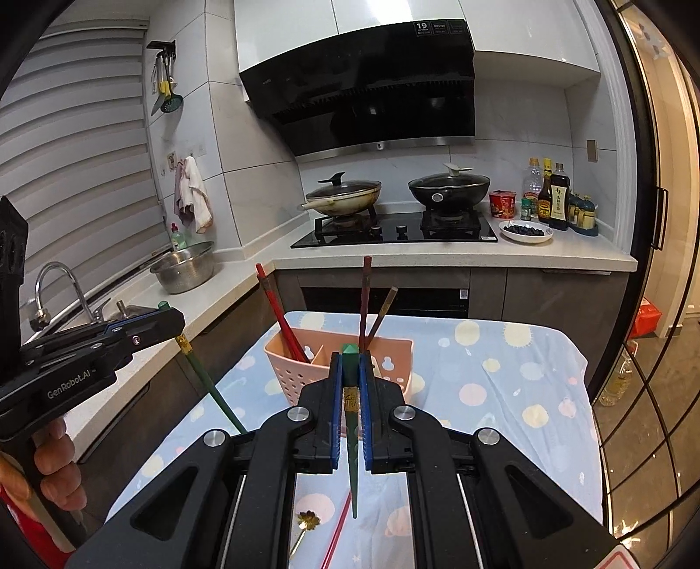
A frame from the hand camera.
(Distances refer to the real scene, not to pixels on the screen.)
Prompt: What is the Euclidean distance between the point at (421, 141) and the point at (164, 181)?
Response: around 118.8 centimetres

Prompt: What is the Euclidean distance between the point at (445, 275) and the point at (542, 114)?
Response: around 99.6 centimetres

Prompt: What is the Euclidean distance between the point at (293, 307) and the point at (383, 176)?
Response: around 76.3 centimetres

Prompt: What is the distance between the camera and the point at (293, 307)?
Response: around 105.1 centimetres

